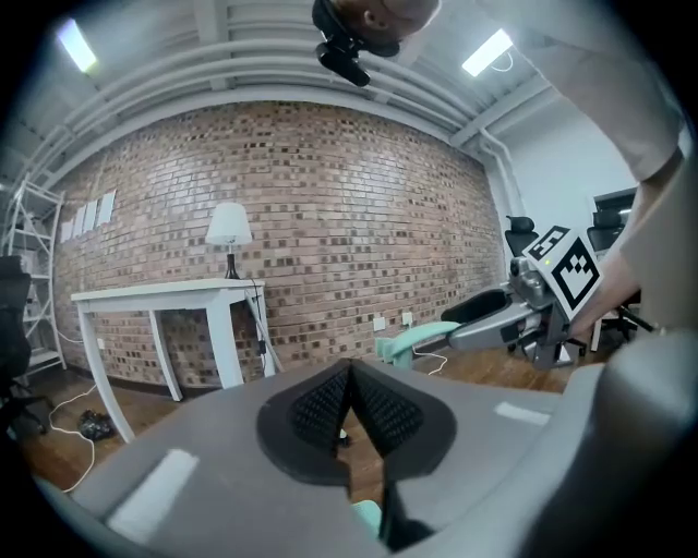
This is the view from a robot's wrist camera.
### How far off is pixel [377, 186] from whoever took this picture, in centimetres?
roughly 128.8 cm

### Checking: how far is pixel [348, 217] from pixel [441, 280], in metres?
roughly 1.058 m

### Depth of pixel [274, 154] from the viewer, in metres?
roughly 0.984 m

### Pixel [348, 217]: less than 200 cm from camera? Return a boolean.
true

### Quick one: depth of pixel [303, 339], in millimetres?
roughly 972 mm

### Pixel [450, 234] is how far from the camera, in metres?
roughly 1.605 m

